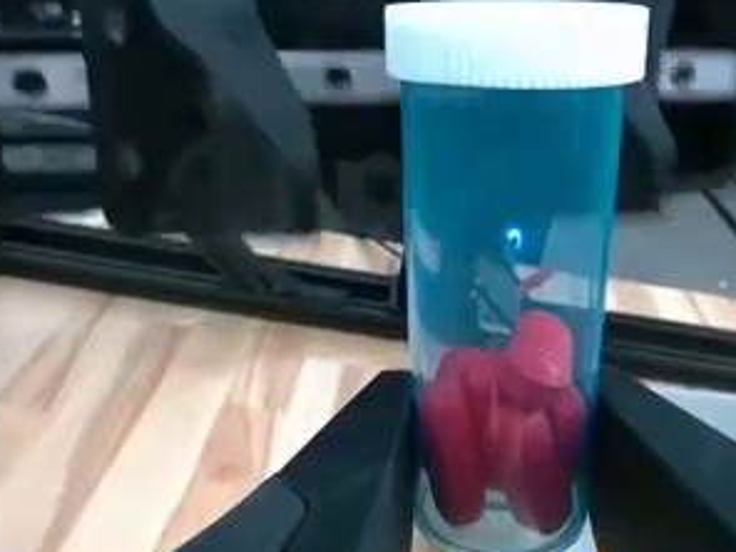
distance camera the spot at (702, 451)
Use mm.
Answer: Somewhere near 77 millimeters.
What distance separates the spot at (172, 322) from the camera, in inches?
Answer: 24.7 inches or so.
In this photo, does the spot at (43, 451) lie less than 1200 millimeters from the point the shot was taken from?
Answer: Yes.
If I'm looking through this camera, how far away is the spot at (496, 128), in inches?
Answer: Roughly 3.1 inches.
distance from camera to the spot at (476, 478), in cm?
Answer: I'd estimate 9.2 centimeters.
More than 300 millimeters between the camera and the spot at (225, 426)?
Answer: Yes.
